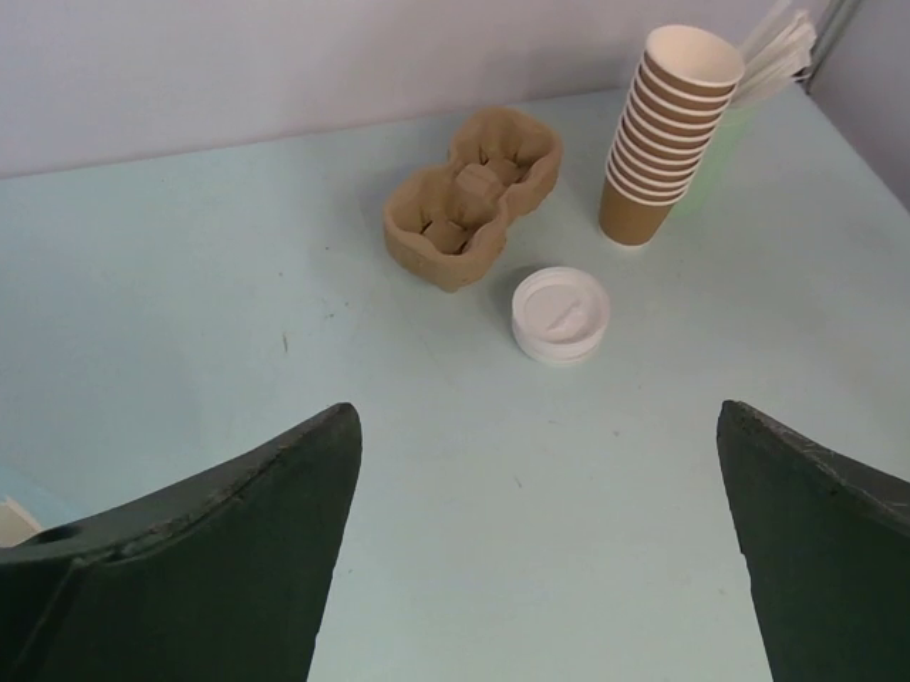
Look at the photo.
[INFO] gripper opening for the white plastic lid: 9 centimetres
[INFO] distance between the white plastic lid at <560, 299> and the cup at <690, 57>: 25 centimetres
